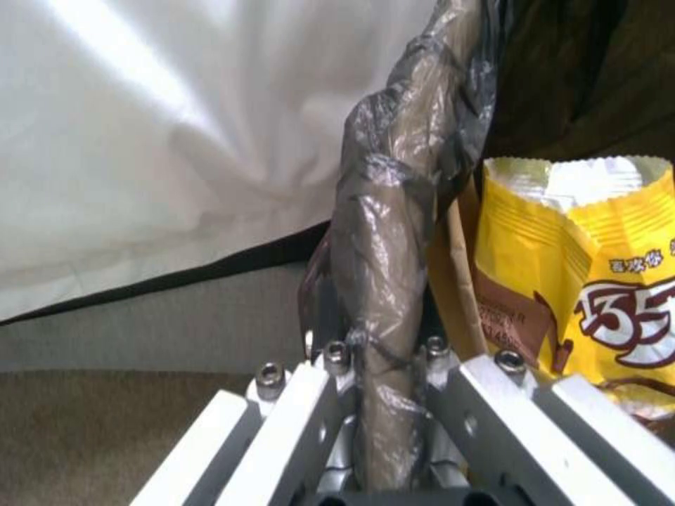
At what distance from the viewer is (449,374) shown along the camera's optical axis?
9.2 cm

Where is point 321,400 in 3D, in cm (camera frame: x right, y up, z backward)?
(-0.3, -2.8, -8.8)

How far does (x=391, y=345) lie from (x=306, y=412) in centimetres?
3.2

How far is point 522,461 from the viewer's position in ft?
0.230

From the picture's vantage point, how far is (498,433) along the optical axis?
0.076 meters

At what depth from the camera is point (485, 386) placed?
0.083 m

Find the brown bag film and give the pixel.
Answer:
(390, 282)

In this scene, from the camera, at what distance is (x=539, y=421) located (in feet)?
0.241

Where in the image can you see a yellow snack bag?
(577, 282)

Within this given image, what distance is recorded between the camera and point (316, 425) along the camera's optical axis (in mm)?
85

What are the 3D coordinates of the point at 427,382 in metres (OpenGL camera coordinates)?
(0.027, -0.028, -0.102)

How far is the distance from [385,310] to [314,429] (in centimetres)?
3.2

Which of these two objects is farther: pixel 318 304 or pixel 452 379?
pixel 318 304

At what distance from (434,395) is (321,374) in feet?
0.110

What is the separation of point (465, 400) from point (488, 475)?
0.044 ft

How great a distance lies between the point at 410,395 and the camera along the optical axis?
101 millimetres

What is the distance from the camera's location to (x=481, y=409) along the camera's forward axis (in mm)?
81
